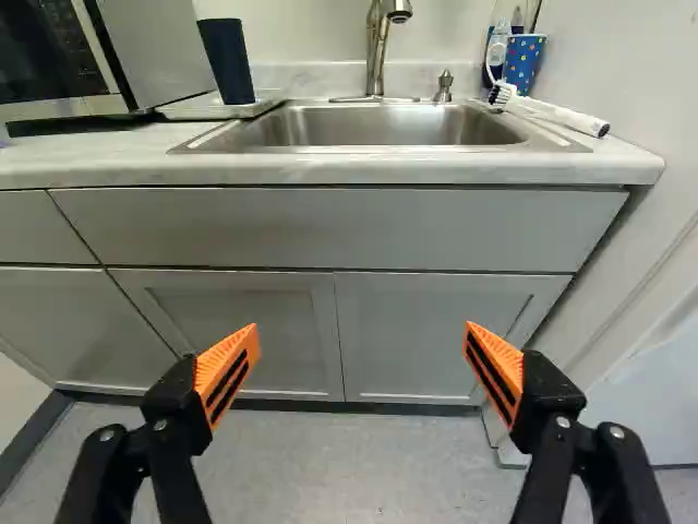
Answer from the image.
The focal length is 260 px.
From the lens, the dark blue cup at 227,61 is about five hundred twenty-four millimetres away.
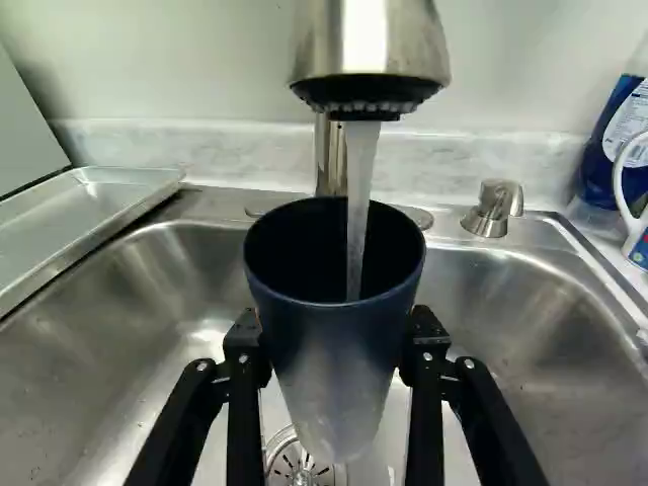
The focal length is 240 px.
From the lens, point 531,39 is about two hundred seventy-three millimetres away.
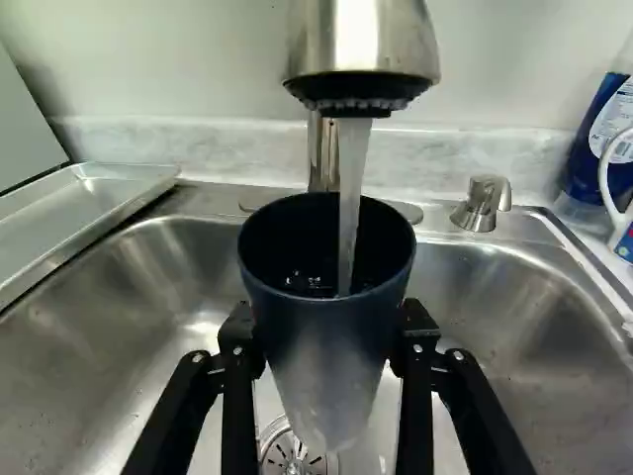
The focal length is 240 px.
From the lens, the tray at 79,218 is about three hundred forty-five millimetres away.
